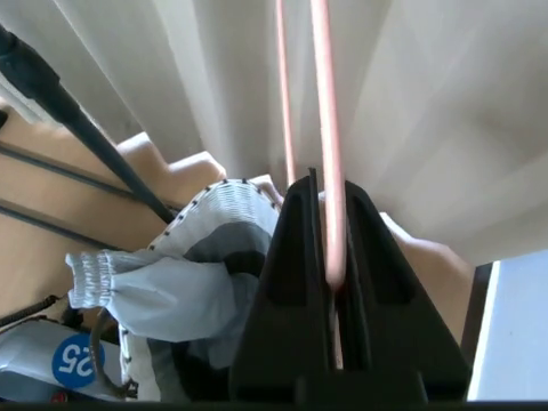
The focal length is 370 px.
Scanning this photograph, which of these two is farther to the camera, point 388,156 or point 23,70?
point 388,156

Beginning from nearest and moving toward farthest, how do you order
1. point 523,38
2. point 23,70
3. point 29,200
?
1. point 23,70
2. point 523,38
3. point 29,200

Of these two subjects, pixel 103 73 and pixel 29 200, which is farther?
pixel 29 200

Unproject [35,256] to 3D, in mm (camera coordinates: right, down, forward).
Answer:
(-630, 135, 1020)

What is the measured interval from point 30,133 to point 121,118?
0.376 m

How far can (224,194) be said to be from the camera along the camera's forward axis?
0.676 metres

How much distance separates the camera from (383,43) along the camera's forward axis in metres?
0.471

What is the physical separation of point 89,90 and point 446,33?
2.277 ft

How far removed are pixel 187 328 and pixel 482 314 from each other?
0.738 metres

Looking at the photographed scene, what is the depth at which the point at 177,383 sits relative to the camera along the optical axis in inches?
31.24

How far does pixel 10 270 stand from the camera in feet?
3.323

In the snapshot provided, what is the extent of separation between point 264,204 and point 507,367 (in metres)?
0.664

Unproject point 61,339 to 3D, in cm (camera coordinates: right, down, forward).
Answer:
(-41.6, 26.3, 74.9)

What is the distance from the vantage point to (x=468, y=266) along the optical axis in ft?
3.473

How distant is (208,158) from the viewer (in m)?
1.039

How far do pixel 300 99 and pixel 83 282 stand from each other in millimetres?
423

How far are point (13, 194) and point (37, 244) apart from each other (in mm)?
164

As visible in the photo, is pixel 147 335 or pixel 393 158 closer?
pixel 147 335

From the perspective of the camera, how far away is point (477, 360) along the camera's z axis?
0.900 metres

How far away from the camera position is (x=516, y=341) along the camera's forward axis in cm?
76.3

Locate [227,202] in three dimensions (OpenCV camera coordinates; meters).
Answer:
(-0.084, -0.005, 0.696)

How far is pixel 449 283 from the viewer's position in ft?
3.417

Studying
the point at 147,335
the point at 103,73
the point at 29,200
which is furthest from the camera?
the point at 29,200
